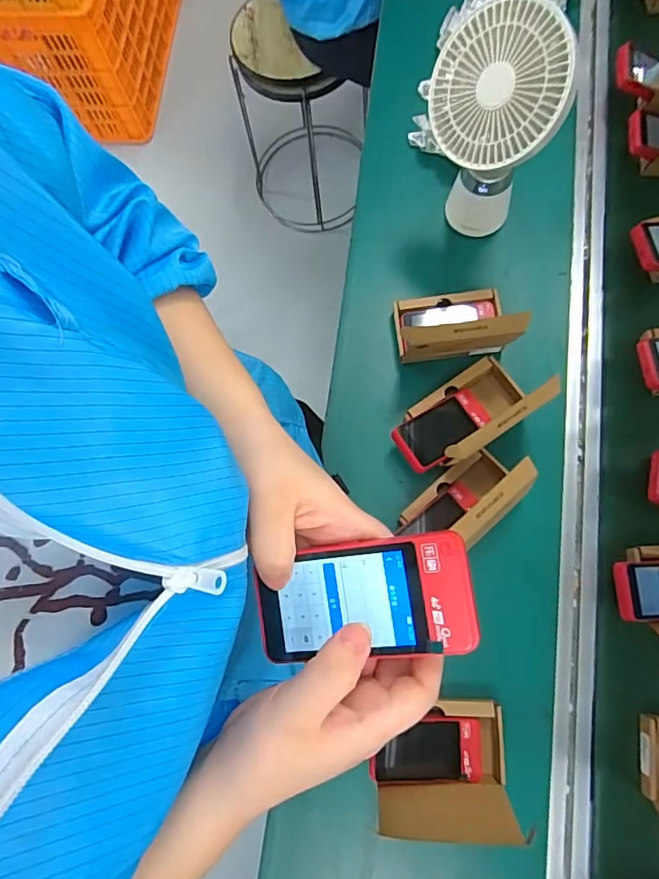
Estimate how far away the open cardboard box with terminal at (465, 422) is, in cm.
62.0
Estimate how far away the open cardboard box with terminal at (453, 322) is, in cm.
64.4
